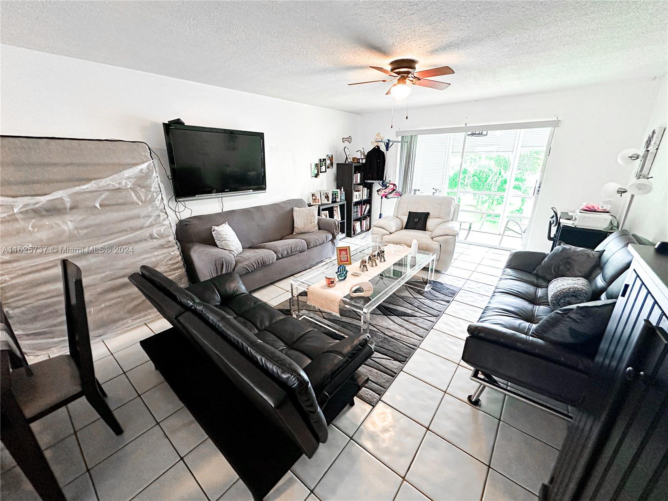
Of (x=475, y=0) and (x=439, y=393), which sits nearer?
(x=475, y=0)

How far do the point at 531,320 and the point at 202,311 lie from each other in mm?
2238

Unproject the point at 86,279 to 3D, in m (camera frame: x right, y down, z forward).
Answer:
(-2.14, 0.25, 2.27)

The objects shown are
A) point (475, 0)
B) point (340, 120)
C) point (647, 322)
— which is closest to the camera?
point (647, 322)

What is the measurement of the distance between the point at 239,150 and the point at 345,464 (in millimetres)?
3419

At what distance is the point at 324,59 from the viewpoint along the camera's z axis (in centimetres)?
233

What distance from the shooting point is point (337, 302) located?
2182 mm

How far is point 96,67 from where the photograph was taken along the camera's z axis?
235cm

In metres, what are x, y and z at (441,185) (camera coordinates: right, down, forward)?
(2.14, -1.30, 5.22)

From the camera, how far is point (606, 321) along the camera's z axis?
1313 mm

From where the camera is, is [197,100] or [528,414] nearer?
[528,414]

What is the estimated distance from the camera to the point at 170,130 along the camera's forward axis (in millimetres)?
2738

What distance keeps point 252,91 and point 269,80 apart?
640mm

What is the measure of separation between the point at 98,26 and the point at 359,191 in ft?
13.9

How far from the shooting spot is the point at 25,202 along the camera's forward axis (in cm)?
200

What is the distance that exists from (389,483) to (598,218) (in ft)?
11.7

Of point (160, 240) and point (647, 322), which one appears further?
point (160, 240)

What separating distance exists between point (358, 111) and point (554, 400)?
5.20 m

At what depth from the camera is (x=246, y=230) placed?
3512 millimetres

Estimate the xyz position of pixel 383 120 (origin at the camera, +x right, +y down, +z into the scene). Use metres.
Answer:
(0.99, -2.59, 5.23)

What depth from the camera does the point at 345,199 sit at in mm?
5234

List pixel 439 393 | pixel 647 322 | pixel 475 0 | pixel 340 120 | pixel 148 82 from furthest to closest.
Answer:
pixel 340 120 → pixel 148 82 → pixel 439 393 → pixel 475 0 → pixel 647 322

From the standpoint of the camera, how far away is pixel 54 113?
2.21 meters
